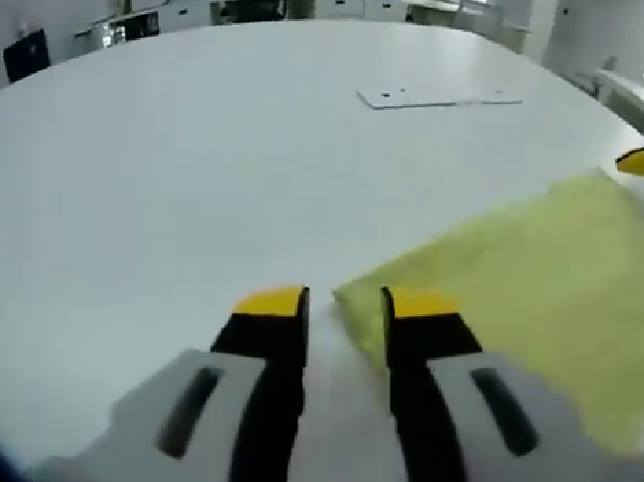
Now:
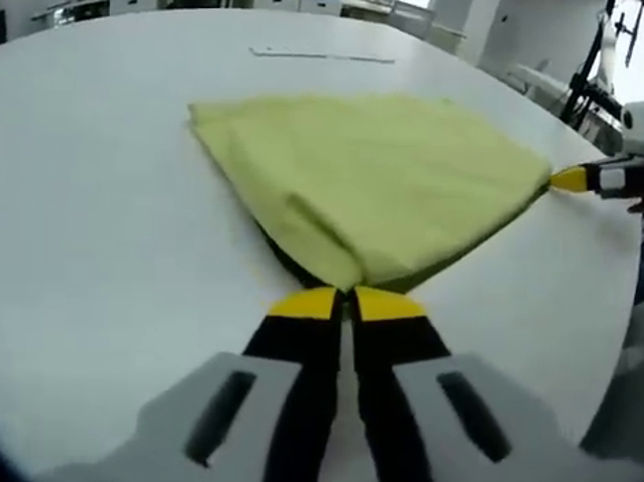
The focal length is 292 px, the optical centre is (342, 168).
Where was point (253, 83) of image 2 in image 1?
[398, 180]
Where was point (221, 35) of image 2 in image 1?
[308, 66]
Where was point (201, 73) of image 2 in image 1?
[308, 157]
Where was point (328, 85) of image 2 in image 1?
[492, 172]
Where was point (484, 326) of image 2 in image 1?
out of view
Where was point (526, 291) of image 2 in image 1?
out of view
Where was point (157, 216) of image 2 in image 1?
out of view
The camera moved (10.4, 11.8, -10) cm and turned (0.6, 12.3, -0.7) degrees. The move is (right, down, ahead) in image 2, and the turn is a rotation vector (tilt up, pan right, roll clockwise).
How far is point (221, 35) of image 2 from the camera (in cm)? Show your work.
In image 1: (308, 66)
Lens distortion: too large to triangulate
Depth by eye ≈ 51.8 cm
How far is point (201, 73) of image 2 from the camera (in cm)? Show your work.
In image 1: (308, 157)
Lens distortion: too large to triangulate
Depth by eye ≈ 33.5 cm
